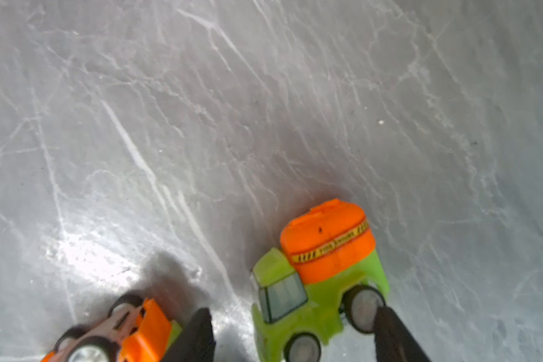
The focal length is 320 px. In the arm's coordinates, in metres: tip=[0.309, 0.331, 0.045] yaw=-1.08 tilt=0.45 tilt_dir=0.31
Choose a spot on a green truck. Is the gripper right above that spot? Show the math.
Green truck: pixel (317, 290)
Spot straight below the gripper: (296, 326)
Gap right in the image ≈ 0.006 m
Gap up in the image ≈ 0.008 m
Image right, in the arm's axes = (cos(yaw), sin(yaw)) = (cos(-1.08), sin(-1.08)) = (0.471, -0.882)
Image up, in the arm's axes = (-sin(yaw), cos(yaw)) = (0.882, 0.471)
Move = gap right × image right + gap up × image up = 0.006 × (0.471, -0.882) + 0.008 × (0.882, 0.471) = (0.010, -0.002) m
Target = tip + move = (0.309, 0.331) + (0.010, -0.002) = (0.319, 0.329) m
Length of the move = √(0.010² + (-0.002)²) = 0.010 m
Lined up (within 0.02 m)? 0.010 < 0.02, so yes
